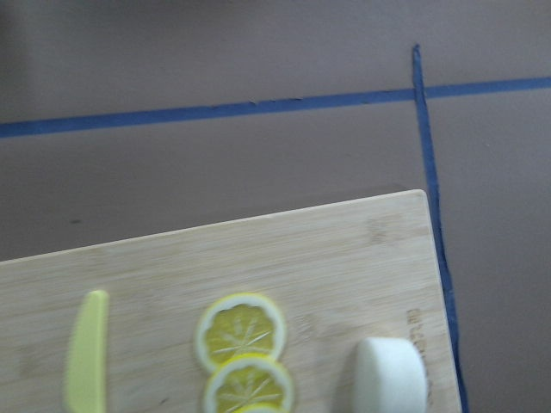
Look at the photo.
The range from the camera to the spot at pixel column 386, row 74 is 31.4 centimeters.
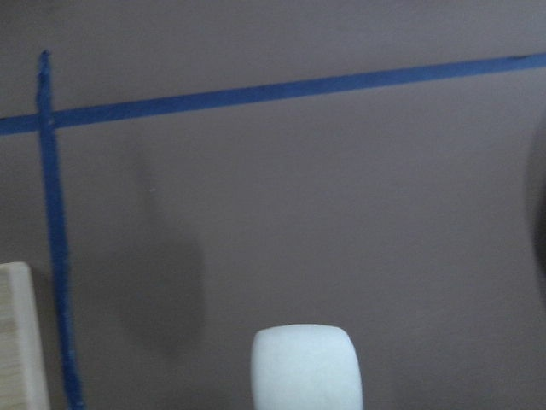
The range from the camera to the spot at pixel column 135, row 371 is 22.0 centimeters.
